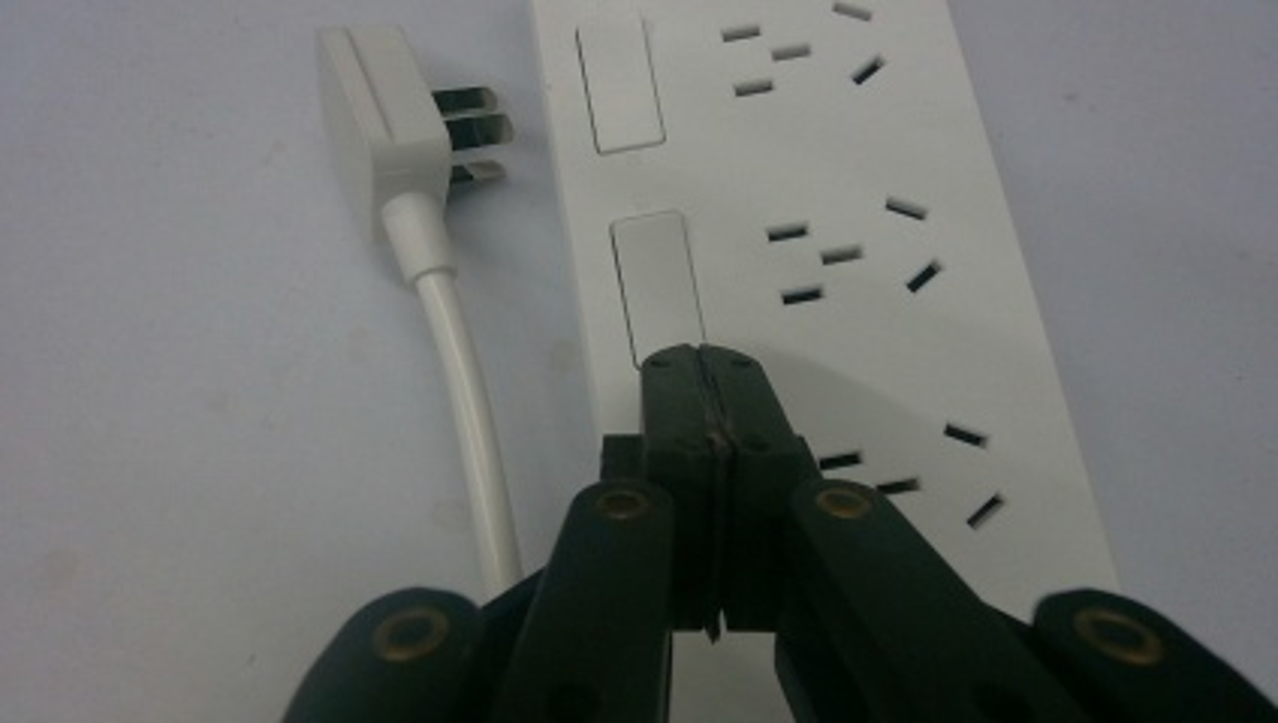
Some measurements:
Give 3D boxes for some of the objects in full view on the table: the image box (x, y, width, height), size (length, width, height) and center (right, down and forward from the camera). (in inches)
white power plug: [316, 27, 205, 566]; [4.3, 1.4, 1.5]; [-1.6, -0.4, 5.2] in

